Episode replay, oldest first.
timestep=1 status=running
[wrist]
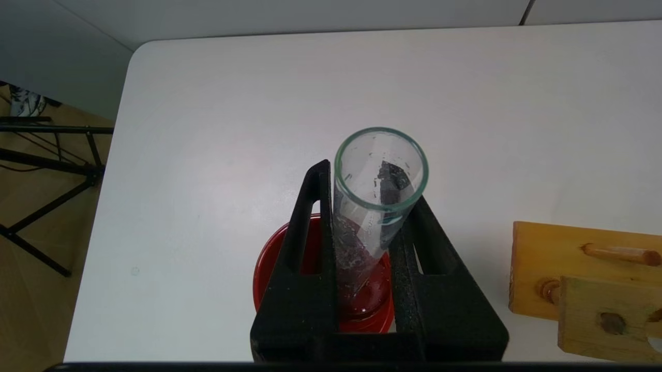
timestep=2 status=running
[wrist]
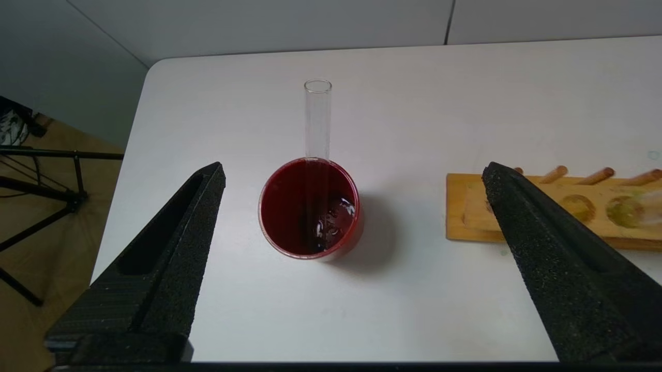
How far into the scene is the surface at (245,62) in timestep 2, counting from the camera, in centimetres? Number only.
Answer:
43.4
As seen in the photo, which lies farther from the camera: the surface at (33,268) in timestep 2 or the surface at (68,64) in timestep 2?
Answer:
surface at (33,268) in timestep 2
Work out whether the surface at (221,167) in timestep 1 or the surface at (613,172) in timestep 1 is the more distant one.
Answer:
surface at (221,167) in timestep 1
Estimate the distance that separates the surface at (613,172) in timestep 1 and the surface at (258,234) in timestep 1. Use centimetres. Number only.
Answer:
27.8
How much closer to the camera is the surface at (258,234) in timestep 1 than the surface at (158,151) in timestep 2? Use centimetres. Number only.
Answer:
12.2
